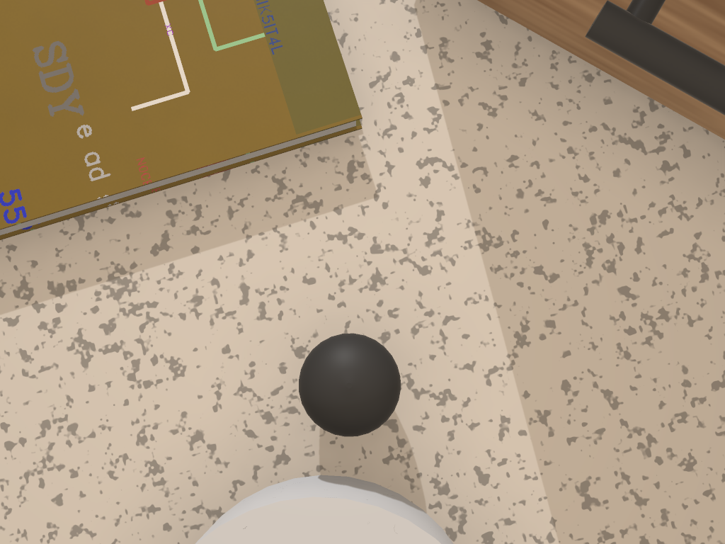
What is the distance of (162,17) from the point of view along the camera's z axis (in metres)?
0.286

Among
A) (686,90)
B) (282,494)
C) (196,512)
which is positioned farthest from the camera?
(196,512)

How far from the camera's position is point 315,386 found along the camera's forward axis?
25.0cm

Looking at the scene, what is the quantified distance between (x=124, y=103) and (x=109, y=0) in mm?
41

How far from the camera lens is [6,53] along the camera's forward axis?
0.284m

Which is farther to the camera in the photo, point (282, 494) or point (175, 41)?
point (175, 41)

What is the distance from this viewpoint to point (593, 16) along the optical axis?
0.261m

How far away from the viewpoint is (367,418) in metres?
0.250

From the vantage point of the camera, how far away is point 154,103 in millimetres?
282

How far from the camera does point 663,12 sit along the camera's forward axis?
0.784ft

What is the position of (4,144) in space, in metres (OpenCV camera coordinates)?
(-0.133, -0.047, 0.279)

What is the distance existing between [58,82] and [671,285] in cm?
24.5

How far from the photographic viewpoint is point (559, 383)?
0.282 meters

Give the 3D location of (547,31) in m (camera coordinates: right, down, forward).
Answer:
(0.071, -0.092, 0.286)

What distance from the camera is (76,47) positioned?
0.933 ft

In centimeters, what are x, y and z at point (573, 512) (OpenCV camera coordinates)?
(7.7, 8.8, 27.6)

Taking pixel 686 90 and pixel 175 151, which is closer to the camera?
pixel 686 90

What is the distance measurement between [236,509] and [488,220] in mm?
140

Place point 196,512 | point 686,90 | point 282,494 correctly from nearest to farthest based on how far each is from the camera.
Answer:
point 686,90
point 282,494
point 196,512

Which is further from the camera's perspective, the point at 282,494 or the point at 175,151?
the point at 175,151

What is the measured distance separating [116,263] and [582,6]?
194 mm

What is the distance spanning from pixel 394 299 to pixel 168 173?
0.097 m

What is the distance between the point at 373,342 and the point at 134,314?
9.4 cm
